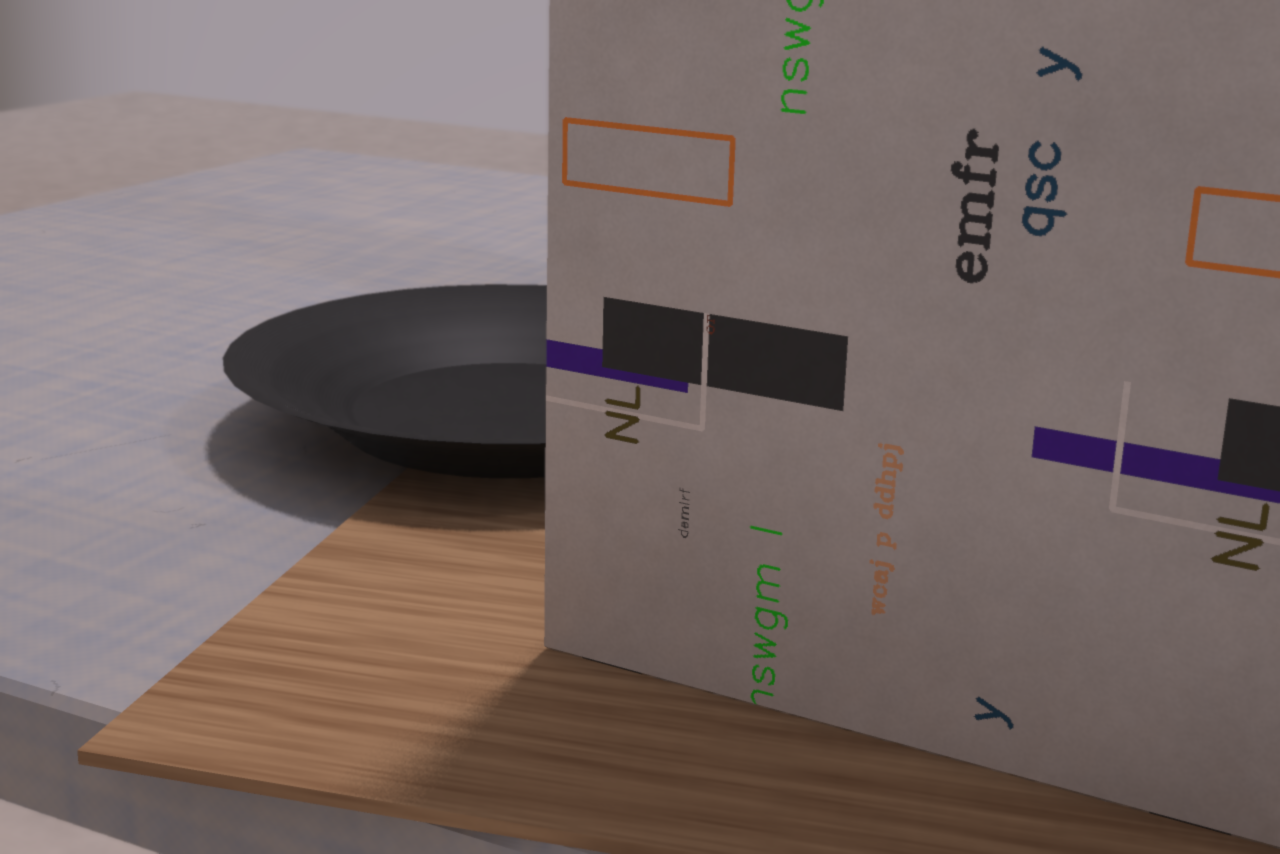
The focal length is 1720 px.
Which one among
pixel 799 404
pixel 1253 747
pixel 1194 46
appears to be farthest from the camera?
pixel 799 404

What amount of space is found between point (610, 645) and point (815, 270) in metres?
0.09

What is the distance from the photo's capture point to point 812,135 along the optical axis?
0.28 metres

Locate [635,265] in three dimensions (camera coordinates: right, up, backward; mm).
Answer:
(-1, 28, -299)

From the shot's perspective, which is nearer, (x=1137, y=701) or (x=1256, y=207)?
(x=1256, y=207)

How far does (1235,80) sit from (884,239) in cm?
5.9

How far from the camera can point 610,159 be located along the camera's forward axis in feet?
0.97

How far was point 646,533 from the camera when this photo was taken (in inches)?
12.32

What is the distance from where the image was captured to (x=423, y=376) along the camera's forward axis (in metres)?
0.49

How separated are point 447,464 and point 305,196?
379 mm

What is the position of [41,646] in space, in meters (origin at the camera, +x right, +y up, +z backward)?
(-0.116, -0.043, -0.334)

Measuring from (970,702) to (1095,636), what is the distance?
2.6 cm

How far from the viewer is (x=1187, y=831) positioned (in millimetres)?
276

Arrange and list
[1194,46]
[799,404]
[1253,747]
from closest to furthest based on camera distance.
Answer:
[1194,46] < [1253,747] < [799,404]

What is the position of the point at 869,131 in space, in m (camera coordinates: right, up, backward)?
(0.036, 0.047, -0.271)

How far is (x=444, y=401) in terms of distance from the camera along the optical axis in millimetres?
465

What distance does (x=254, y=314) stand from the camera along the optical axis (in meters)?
0.57

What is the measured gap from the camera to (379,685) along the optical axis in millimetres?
316

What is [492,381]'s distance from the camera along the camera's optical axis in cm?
48.4

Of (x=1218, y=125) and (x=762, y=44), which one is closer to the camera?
(x=1218, y=125)

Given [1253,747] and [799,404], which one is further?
[799,404]

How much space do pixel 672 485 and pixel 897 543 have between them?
0.141 ft

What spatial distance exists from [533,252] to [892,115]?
40.9cm
